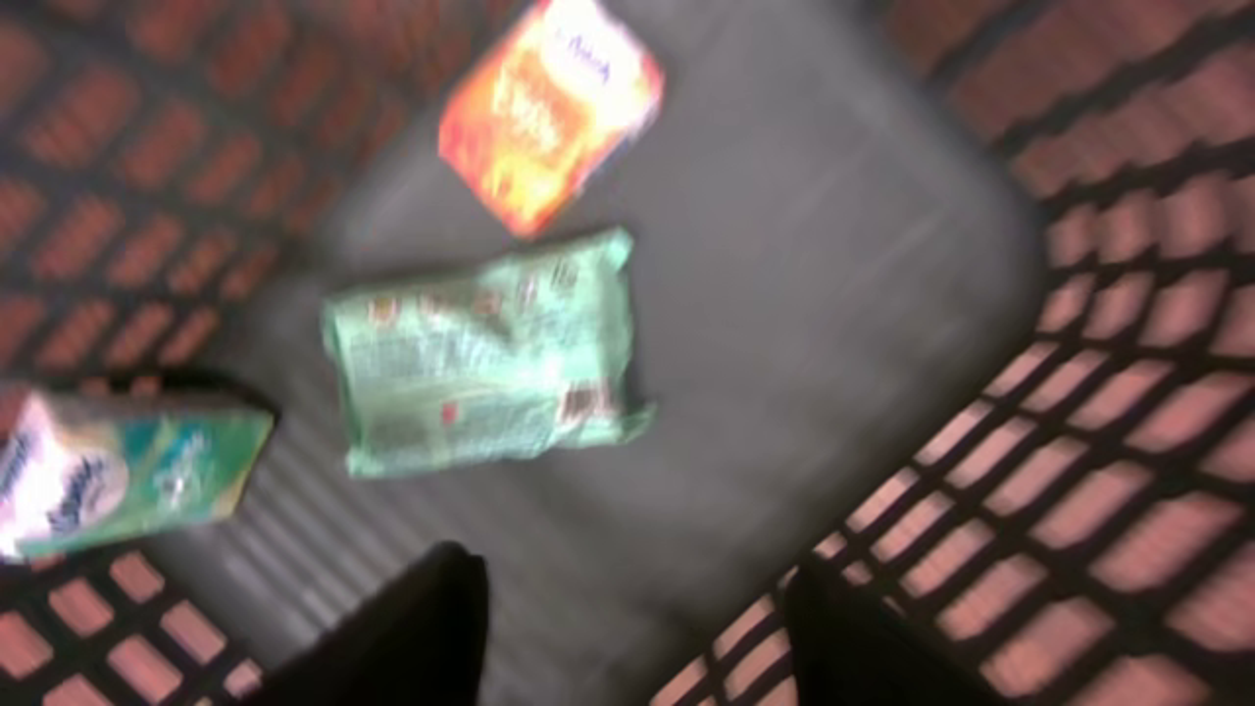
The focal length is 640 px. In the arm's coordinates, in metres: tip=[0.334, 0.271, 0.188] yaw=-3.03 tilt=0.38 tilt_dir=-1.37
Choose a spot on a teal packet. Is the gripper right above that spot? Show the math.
Teal packet: at (481, 355)
Spot straight below the gripper: (641, 402)
Gap right in the image ≈ -0.061 m
Gap up in the image ≈ 0.021 m
Image right, in the arm's axes = (cos(yaw), sin(yaw)) = (cos(-3.03), sin(-3.03)) = (-0.994, -0.111)
Image up, in the arm's axes = (-sin(yaw), cos(yaw)) = (0.111, -0.994)
Move = gap right * image right + gap up * image up = -0.061 * (-0.994, -0.111) + 0.021 * (0.111, -0.994) = (0.063, -0.014) m
New position = tip + move = (0.334, 0.271) + (0.063, -0.014) = (0.397, 0.257) m
Length of the move = sqrt(0.063^2 + (-0.014)^2) = 0.065 m
Lined up (within 0.02 m)? 0.065 >= 0.02, so no
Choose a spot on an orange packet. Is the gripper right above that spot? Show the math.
Orange packet: at (559, 97)
Spot straight below the gripper: (641, 402)
Gap right in the image ≈ -0.030 m
Gap up in the image ≈ 0.116 m
Image right, in the arm's axes = (cos(yaw), sin(yaw)) = (cos(-3.03), sin(-3.03)) = (-0.994, -0.111)
Image up, in the arm's axes = (-sin(yaw), cos(yaw)) = (0.111, -0.994)
Move = gap right * image right + gap up * image up = -0.030 * (-0.994, -0.111) + 0.116 * (0.111, -0.994) = (0.043, -0.112) m
New position = tip + move = (0.334, 0.271) + (0.043, -0.112) = (0.377, 0.159) m
Length of the move = sqrt(0.043^2 + (-0.112)^2) = 0.120 m
Lined up (within 0.02 m)? 0.120 >= 0.02, so no
